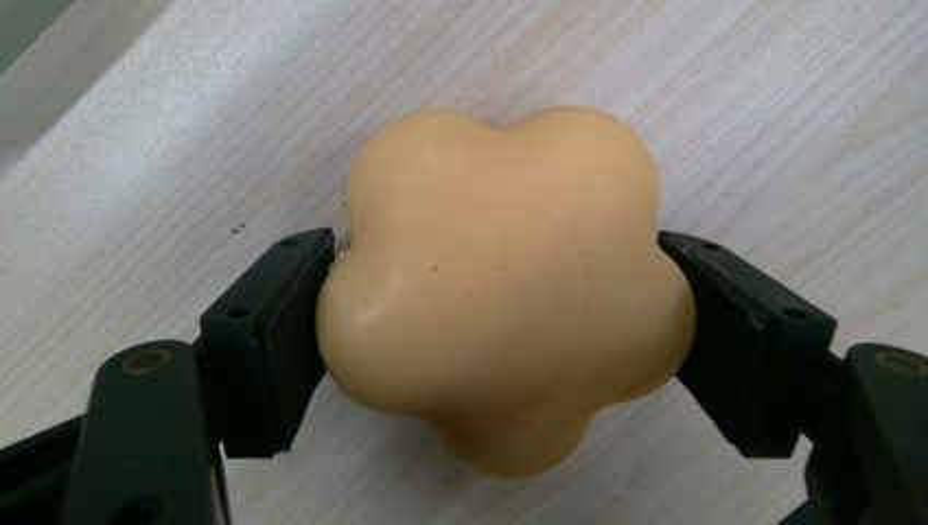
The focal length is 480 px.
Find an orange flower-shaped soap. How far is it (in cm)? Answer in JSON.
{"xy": [506, 311], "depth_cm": 6.7}
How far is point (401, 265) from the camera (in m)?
0.067
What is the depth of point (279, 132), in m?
0.100
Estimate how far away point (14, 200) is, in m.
0.099
